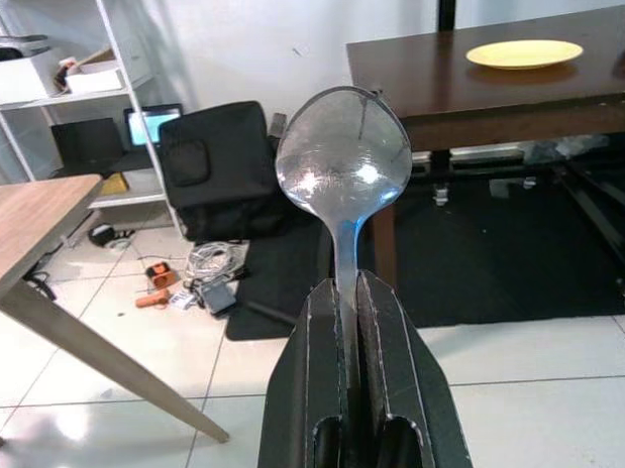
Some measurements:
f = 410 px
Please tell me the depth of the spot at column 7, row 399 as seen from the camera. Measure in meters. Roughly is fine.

1.08 m.

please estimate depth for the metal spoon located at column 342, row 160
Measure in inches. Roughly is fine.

5 in.

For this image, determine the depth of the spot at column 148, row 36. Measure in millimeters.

1442 mm.

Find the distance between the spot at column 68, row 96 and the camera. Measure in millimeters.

1328 mm.

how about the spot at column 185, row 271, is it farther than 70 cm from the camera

Yes.

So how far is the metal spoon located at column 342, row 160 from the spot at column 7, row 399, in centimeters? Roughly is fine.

132 cm.

